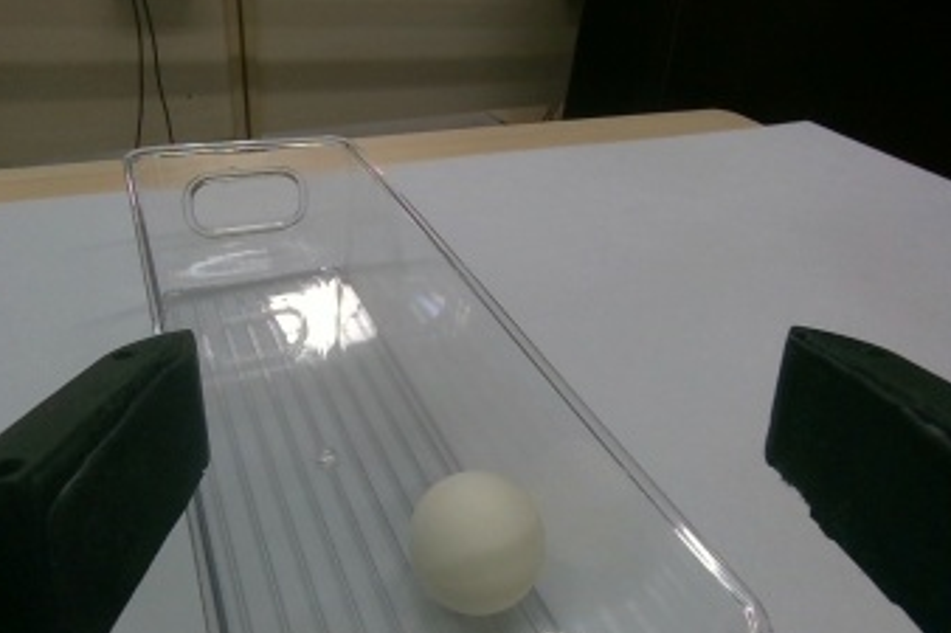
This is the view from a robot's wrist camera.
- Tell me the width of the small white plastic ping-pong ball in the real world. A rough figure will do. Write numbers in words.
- thirty-seven millimetres
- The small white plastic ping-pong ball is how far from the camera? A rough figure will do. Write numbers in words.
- one hundred sixty-eight millimetres
